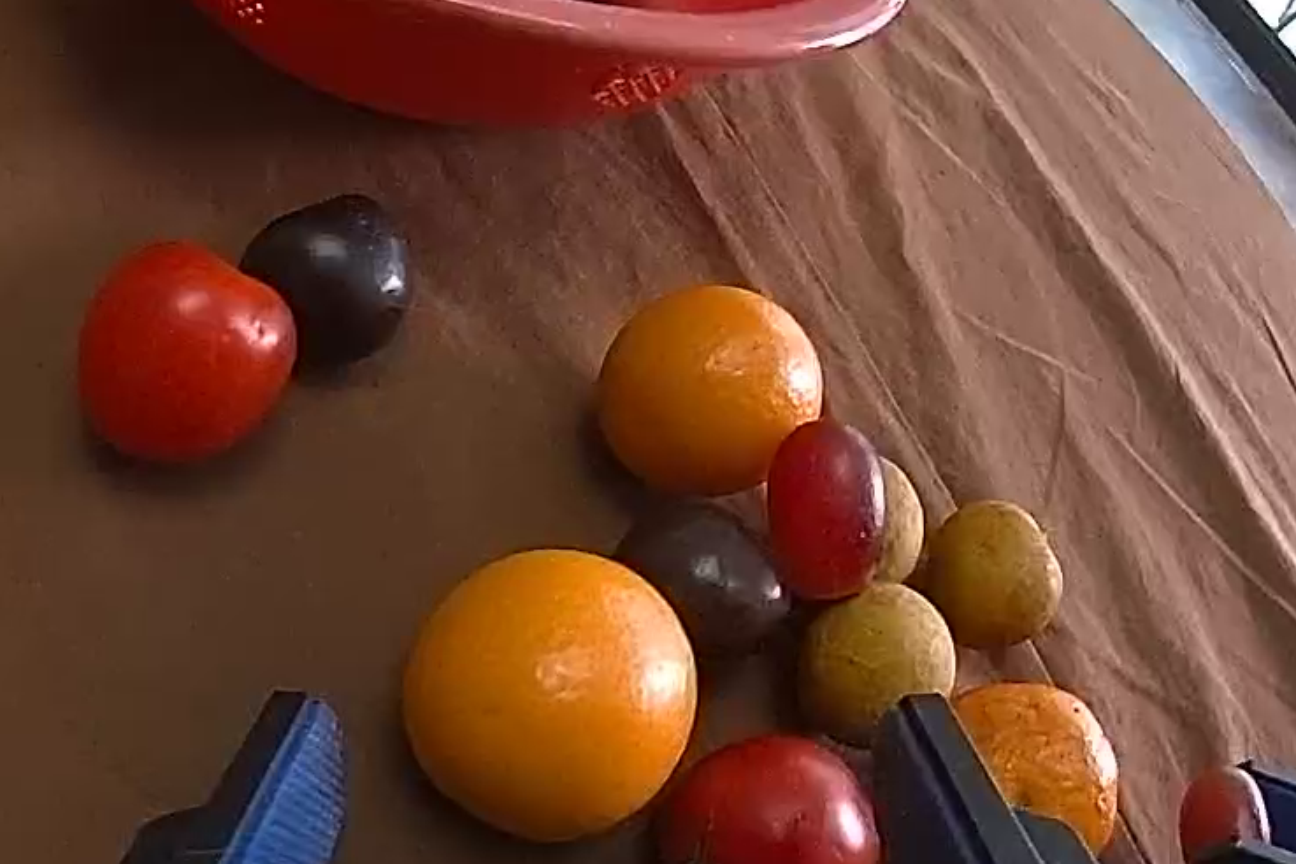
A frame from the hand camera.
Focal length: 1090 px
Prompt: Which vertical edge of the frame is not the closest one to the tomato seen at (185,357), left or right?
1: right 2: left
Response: 1

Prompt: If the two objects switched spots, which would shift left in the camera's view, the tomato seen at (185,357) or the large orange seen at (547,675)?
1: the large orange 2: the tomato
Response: 1

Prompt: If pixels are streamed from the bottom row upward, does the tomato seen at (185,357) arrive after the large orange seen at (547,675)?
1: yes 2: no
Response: 1

